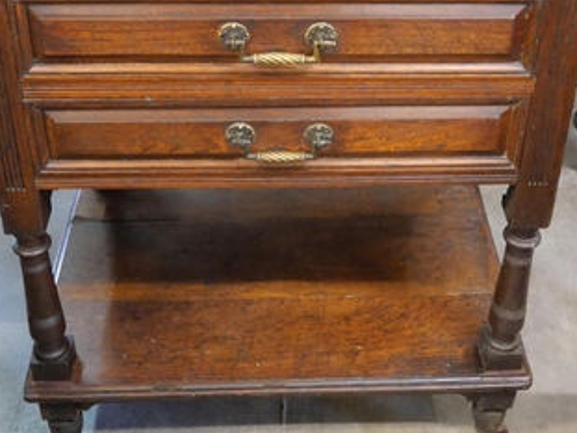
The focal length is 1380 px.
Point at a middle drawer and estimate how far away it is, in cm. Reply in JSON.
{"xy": [281, 34], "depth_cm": 147.6}
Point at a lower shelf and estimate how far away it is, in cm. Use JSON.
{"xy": [279, 294], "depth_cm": 186.5}
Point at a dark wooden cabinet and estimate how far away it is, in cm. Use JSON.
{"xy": [279, 17], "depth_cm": 146.5}
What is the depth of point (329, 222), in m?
1.991
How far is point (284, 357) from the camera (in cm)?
177.1
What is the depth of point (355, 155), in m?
1.561
